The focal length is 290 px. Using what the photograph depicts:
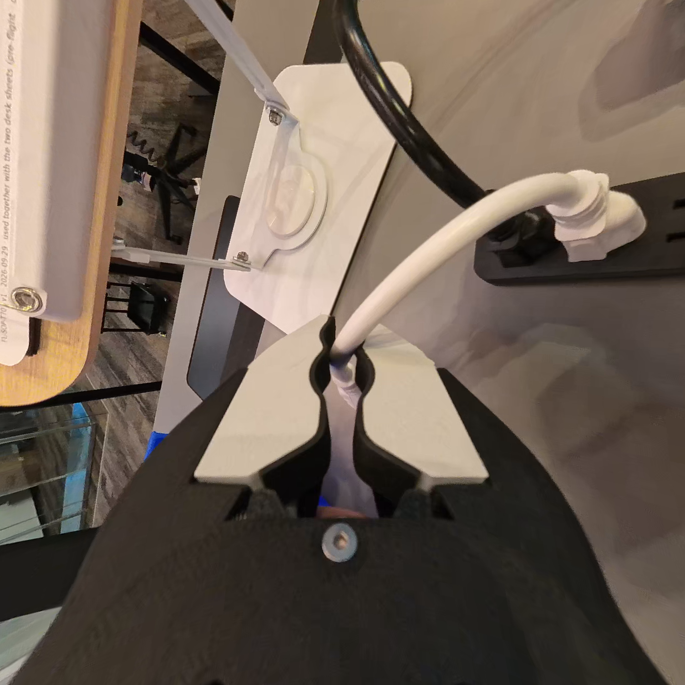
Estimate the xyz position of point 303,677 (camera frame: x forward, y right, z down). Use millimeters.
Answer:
(36, -5, 43)

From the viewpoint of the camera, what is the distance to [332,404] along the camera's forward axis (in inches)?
10.11

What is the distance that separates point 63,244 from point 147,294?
2112 mm

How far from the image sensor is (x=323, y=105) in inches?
9.73

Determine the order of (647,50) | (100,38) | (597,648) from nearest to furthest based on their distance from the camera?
(597,648) → (100,38) → (647,50)

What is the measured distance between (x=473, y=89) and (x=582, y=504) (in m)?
0.257

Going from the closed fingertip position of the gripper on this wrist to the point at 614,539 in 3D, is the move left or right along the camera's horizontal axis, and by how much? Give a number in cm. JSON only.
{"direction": "right", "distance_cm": 14.3}

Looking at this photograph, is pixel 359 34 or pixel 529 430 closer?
pixel 359 34

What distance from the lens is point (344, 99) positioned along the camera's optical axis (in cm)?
23.5

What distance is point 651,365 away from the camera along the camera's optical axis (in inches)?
5.57

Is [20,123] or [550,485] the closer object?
[550,485]

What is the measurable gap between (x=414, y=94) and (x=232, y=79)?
0.796 ft

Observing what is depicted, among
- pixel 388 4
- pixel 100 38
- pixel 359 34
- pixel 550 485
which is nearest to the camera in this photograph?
pixel 550 485

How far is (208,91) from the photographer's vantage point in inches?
60.46

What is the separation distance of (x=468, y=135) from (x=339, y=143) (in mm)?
104

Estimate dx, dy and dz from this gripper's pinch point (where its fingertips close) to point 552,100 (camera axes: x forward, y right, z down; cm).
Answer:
(1.8, 11.7, -12.4)

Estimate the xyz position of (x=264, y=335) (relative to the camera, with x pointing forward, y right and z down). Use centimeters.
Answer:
(30.7, -8.3, -0.7)

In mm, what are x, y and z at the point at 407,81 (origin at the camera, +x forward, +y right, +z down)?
(204, 46, -185)

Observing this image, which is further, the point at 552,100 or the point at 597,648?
the point at 552,100

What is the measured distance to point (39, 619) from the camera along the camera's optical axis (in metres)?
3.257

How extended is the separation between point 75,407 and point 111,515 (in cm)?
426.8

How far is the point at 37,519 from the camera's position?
12.762 ft

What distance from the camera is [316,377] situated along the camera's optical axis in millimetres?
96

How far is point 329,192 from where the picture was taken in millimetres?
247

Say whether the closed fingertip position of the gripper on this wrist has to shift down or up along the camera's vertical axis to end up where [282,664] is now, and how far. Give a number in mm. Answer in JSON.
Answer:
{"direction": "down", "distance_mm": 53}

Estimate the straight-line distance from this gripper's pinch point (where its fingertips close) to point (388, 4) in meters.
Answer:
0.254

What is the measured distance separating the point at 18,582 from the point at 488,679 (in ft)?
3.828
